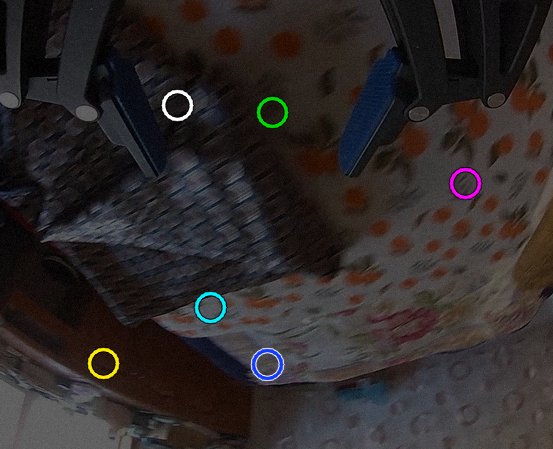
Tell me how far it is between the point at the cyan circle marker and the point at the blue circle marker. 92.4 cm
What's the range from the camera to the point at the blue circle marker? 116.8 cm
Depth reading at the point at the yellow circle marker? 106.5 cm
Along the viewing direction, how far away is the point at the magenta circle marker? 23.2 cm
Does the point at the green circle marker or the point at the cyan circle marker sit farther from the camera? the point at the cyan circle marker
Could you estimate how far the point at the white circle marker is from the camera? 19.3 cm
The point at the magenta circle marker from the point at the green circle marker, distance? 18.7 cm
